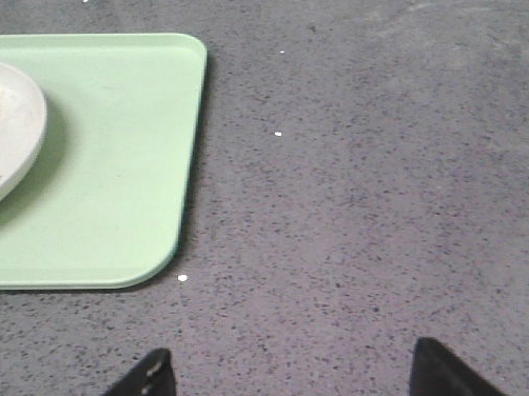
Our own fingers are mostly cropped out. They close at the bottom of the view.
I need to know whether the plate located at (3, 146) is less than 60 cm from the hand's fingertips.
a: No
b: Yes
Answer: b
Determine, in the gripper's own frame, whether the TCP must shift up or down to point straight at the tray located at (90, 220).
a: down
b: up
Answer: a
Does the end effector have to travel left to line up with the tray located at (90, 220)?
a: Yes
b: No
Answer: a
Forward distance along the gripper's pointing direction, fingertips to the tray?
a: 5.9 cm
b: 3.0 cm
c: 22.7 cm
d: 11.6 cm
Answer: c
